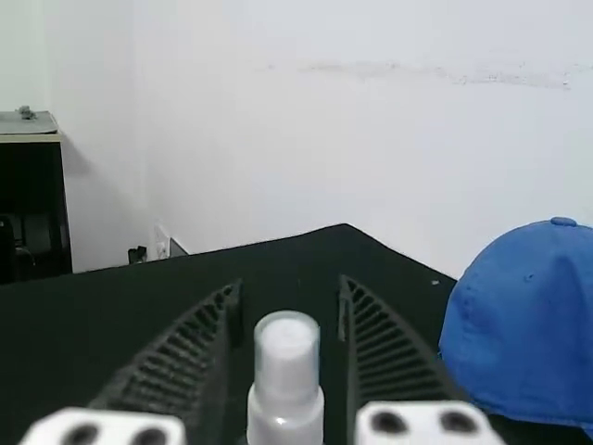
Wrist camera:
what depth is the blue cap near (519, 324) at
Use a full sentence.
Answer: The scene depth at the blue cap near (519, 324) is 0.263 metres.
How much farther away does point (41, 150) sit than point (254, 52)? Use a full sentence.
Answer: The depth of point (41, 150) exceeds that of point (254, 52) by 0.689 metres.
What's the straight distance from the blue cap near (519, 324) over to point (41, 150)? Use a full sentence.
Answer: Between the blue cap near (519, 324) and point (41, 150), the distance is 1.643 metres.
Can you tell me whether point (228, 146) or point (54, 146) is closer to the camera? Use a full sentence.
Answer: Out of point (228, 146) and point (54, 146), closest to the camera is point (228, 146).
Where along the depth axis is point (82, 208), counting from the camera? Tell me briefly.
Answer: The z-distance from the camera to point (82, 208) is 1.637 metres.
